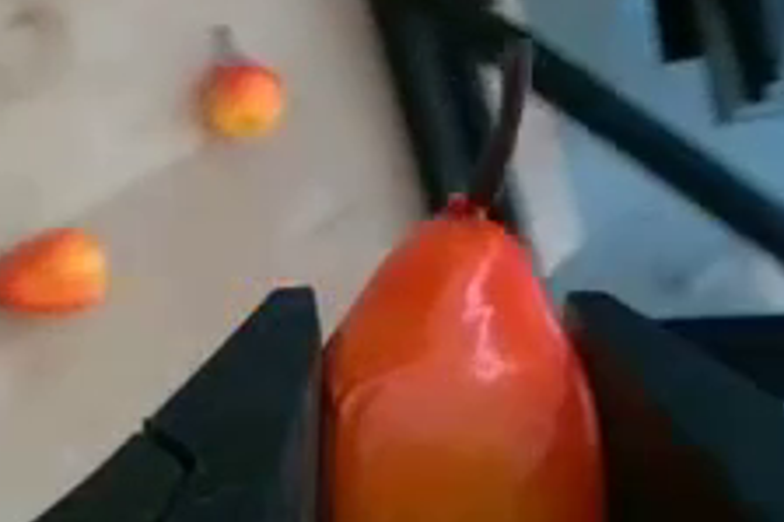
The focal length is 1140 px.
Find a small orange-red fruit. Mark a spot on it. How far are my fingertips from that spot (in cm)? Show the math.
Where the fingertips would meet: pixel (450, 332), depth ≈ 11.0 cm
Small orange-red fruit: pixel (453, 422), depth ≈ 8.9 cm
Forward = object depth - fingertip depth = 8.9 - 11.0 = -2.1 cm
Right of the fingertips ≈ -0.2 cm
Down from the fingertips ≈ 0.4 cm
Total distance = √(forward² + right² + down²) = √((-2.1)² + (-0.2)² + 0.4²) = 2.1 cm
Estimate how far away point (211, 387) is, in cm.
8.3
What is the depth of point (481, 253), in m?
0.101
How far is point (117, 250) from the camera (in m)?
0.432
